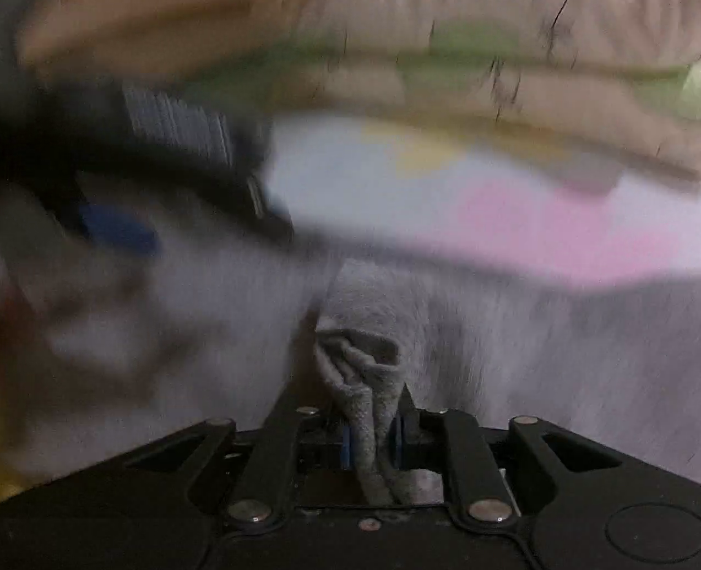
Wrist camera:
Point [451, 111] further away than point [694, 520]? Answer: Yep
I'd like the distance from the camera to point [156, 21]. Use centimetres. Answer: 59.8 cm
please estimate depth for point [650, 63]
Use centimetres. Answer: 27.0 cm
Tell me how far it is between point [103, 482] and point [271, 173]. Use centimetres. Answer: 31.2 cm
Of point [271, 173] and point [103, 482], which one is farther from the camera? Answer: Point [271, 173]
